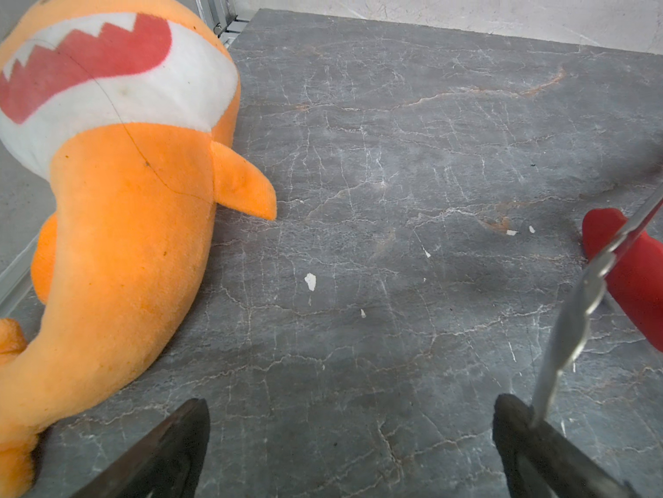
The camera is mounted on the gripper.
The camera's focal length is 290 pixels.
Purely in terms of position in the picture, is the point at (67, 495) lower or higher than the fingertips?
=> Lower.
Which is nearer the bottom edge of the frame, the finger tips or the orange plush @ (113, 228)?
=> The finger tips.
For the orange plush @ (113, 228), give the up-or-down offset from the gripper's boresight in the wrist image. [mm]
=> Up: 42 millimetres.
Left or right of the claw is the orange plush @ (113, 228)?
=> Left.
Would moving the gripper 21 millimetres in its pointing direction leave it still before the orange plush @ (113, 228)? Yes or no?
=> Yes.
